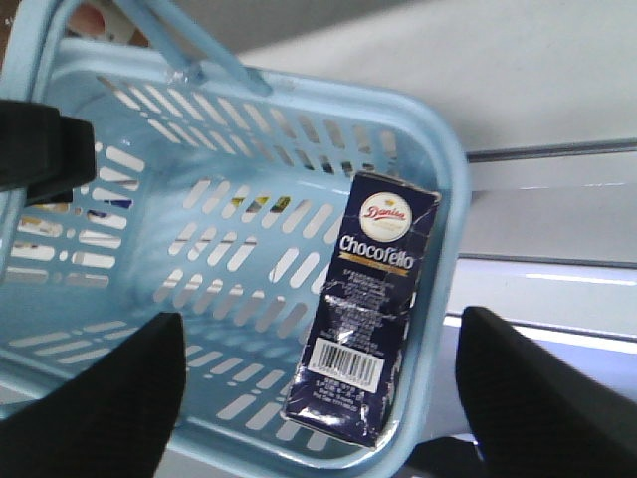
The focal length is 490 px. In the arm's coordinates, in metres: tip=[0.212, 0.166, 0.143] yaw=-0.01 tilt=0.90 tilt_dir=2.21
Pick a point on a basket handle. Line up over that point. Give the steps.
Basket handle: pixel (153, 32)
Going straight down, the gripper lands at: (522, 365)
Gap right in the image: about -0.107 m
Gap up in the image: about 0.149 m
Image right, in the arm's axes = (cos(yaw), sin(yaw)) = (cos(-0.01), sin(-0.01)) = (1.000, -0.010)
Image up, in the arm's axes = (-sin(yaw), cos(yaw)) = (0.010, 1.000)
Move = gap right * image right + gap up * image up = -0.107 * (1.000, -0.010) + 0.149 * (0.010, 1.000) = (-0.106, 0.150) m
Goal = tip + move = (0.212, 0.166) + (-0.106, 0.150) = (0.106, 0.316) m
Distance to move = sqrt((-0.106)^2 + 0.150^2) = 0.184 m
Lined up before moving (within 0.02 m)? 0.184 >= 0.02, so no
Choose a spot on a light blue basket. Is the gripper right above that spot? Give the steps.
Light blue basket: pixel (206, 219)
Going straight down, the gripper lands at: (522, 365)
Gap right in the image: about -0.240 m
Gap up in the image: about 0.121 m
Image right, in the arm's axes = (cos(yaw), sin(yaw)) = (cos(-0.01), sin(-0.01)) = (1.000, -0.010)
Image up, in the arm's axes = (-sin(yaw), cos(yaw)) = (0.010, 1.000)
Move = gap right * image right + gap up * image up = -0.240 * (1.000, -0.010) + 0.121 * (0.010, 1.000) = (-0.239, 0.123) m
Goal = tip + move = (0.212, 0.166) + (-0.239, 0.123) = (-0.027, 0.289) m
Distance to move = sqrt((-0.239)^2 + 0.123^2) = 0.269 m
Lined up (within 0.02 m)? 0.269 >= 0.02, so no
